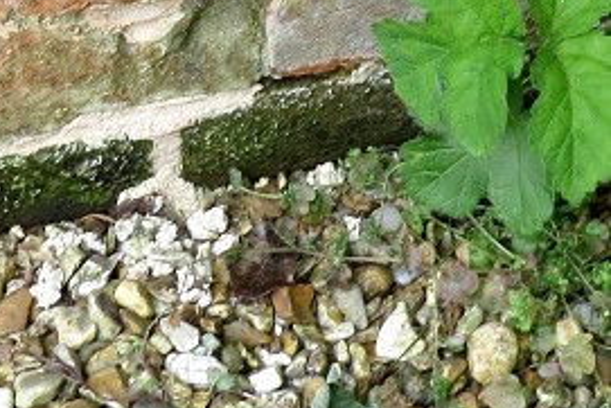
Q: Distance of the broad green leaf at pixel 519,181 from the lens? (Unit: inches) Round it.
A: 40
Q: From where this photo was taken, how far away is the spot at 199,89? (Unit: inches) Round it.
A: 43
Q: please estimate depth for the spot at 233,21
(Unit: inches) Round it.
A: 43
